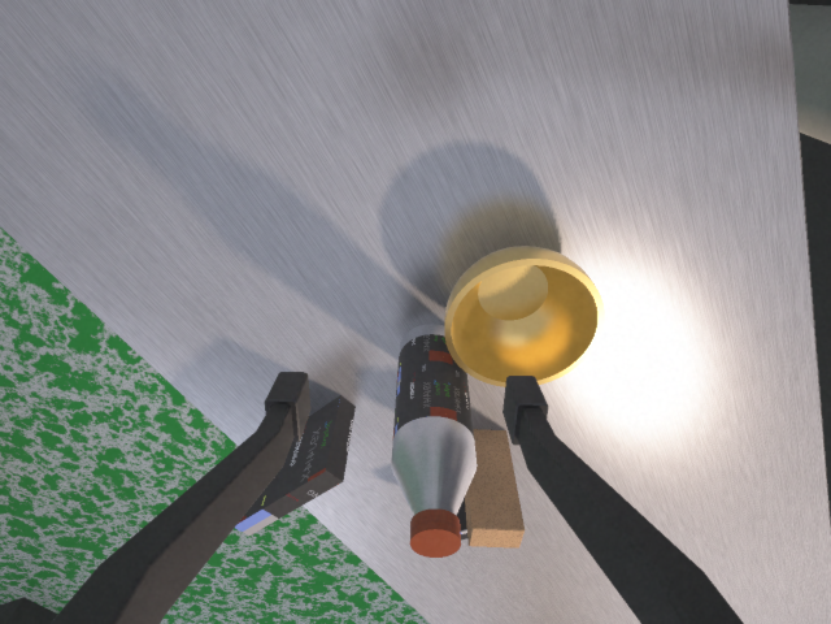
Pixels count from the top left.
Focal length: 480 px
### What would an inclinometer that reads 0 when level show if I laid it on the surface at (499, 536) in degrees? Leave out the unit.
1

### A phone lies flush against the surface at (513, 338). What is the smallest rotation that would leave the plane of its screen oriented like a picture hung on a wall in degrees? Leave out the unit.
41

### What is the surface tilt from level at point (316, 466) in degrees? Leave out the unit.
90

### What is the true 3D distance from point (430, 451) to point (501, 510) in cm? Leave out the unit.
14.8

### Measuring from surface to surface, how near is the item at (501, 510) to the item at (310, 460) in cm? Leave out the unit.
11.1

